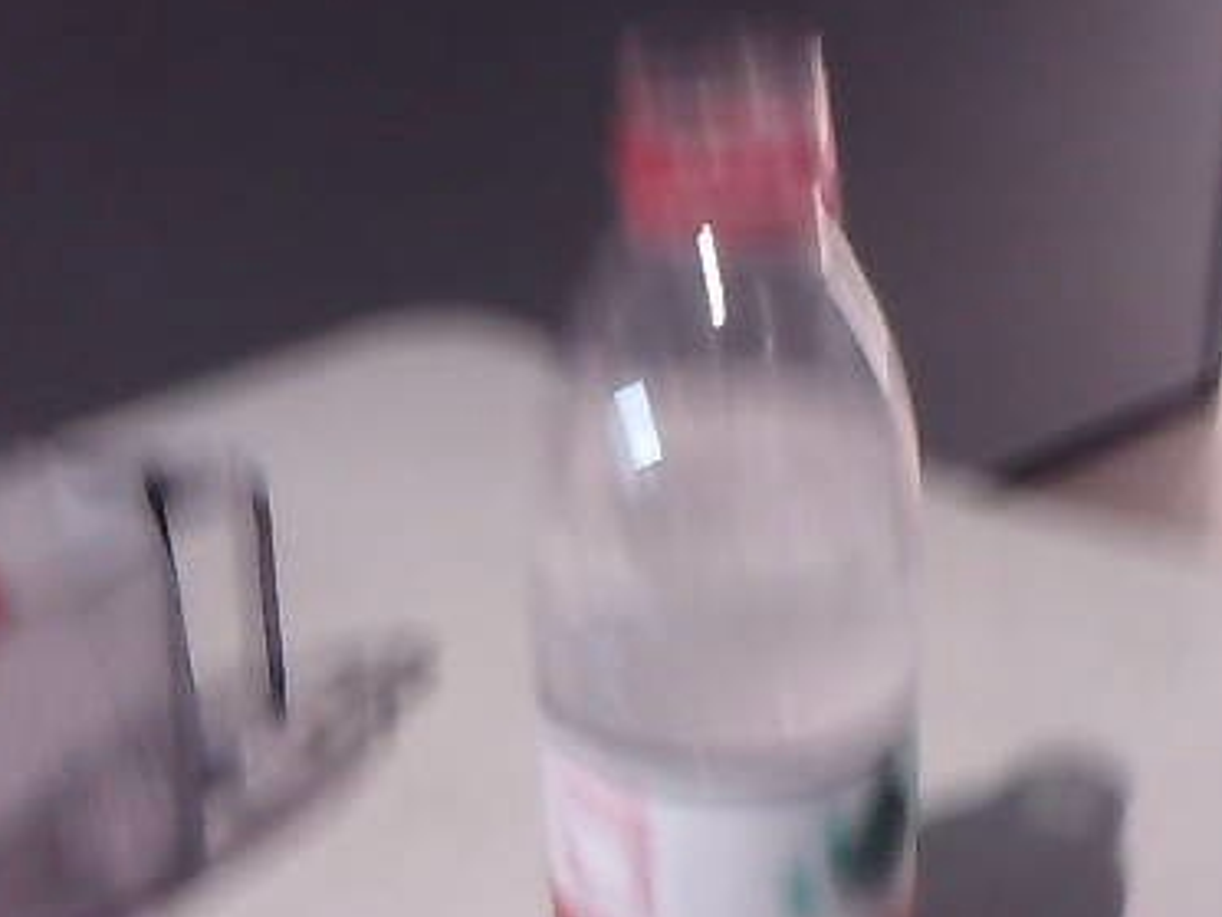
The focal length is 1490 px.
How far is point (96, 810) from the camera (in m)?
0.354
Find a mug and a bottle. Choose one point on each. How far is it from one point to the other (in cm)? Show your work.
Mug: pixel (27, 695), depth ≈ 33.0 cm
Bottle: pixel (737, 665), depth ≈ 21.8 cm
Difference in the image plane ≈ 16.3 cm
Depth difference = 33.0 - 21.8 = 11.2 cm
Total distance = √(difference in the image plane² + depth difference²) = √(16.3² + 11.2²) = 19.8 cm
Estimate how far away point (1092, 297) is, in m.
2.236
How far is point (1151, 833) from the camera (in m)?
0.404
